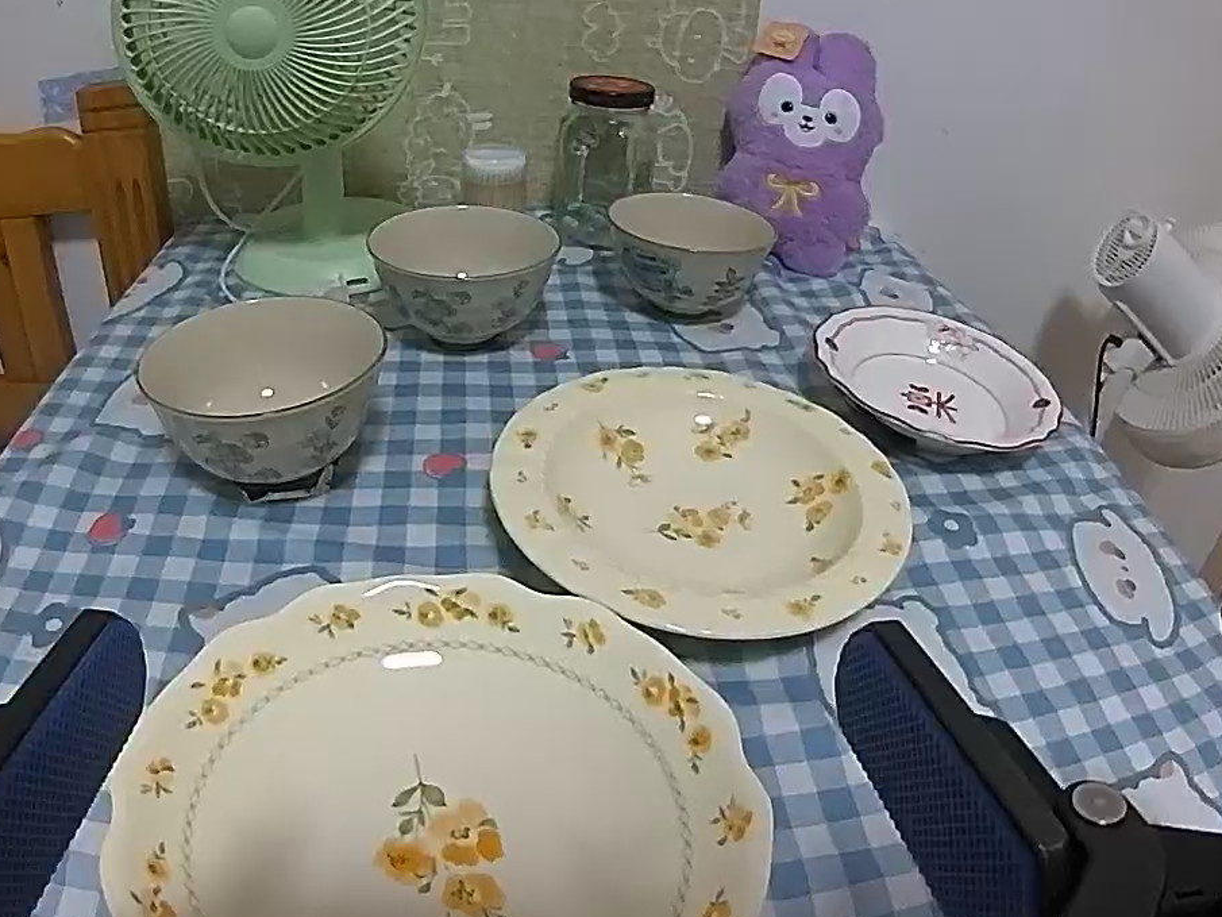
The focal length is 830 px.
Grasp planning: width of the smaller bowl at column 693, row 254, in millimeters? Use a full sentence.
To grasp the smaller bowl at column 693, row 254, the gripper must open about 104 millimeters.
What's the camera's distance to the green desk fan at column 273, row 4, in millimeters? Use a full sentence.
The z-distance from the camera to the green desk fan at column 273, row 4 is 470 millimeters.
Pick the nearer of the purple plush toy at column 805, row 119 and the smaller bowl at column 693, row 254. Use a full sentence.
Of the smaller bowl at column 693, row 254 and the purple plush toy at column 805, row 119, the one nearer the lens is the smaller bowl.
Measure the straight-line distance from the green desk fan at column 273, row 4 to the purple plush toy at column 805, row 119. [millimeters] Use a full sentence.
The direct distance between the green desk fan at column 273, row 4 and the purple plush toy at column 805, row 119 works out to 444 millimeters.
